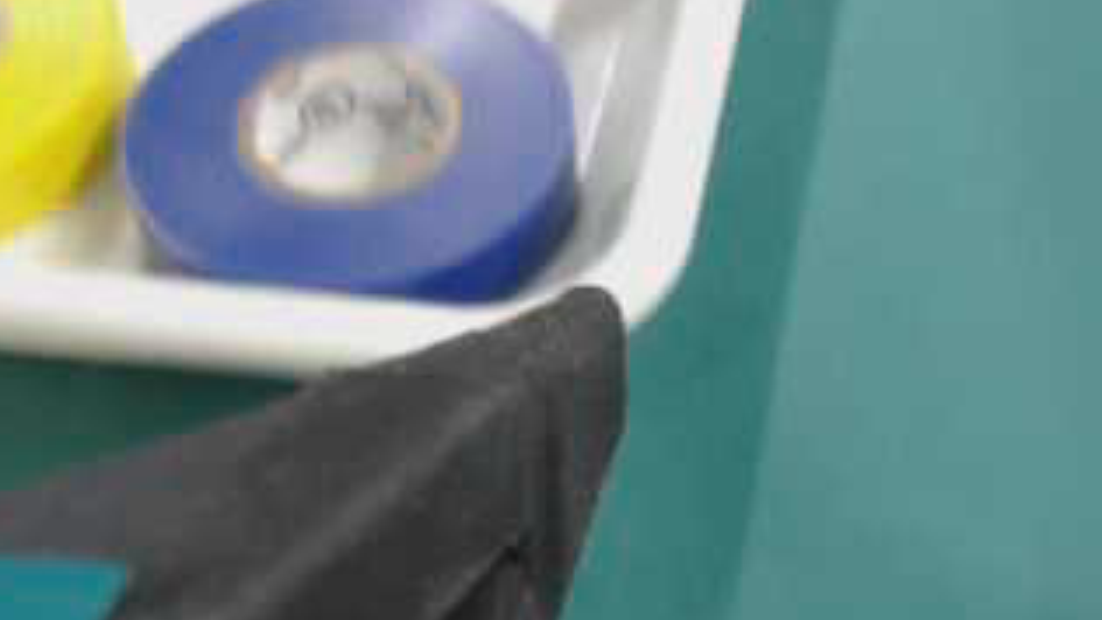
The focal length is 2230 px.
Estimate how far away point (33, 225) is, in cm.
38.2
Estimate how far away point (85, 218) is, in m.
0.384
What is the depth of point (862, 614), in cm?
34.2
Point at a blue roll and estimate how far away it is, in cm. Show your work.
Pixel: (362, 134)
Edge pixels: (124, 138), (571, 138)
Apparent size = 571 - 124 = 447 px
Real size ≈ 7.4 cm
Depth = focal length * real size / apparent size = 2230 * 7.4 / 447 = 36.9 cm
